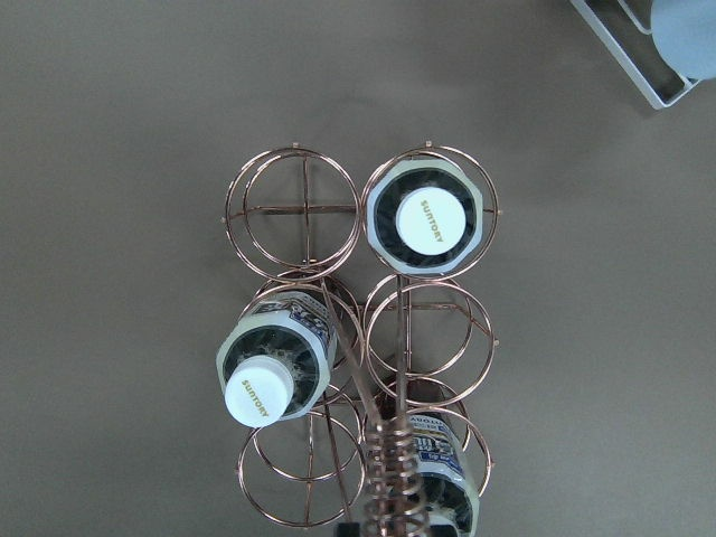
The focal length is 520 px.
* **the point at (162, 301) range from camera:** 45.5 centimetres
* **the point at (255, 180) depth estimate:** 44.2 centimetres
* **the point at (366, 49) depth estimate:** 42.8 centimetres
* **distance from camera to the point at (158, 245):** 44.9 centimetres
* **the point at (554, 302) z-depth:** 45.5 centimetres
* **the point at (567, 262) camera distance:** 45.0 centimetres
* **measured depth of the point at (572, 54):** 42.8 centimetres
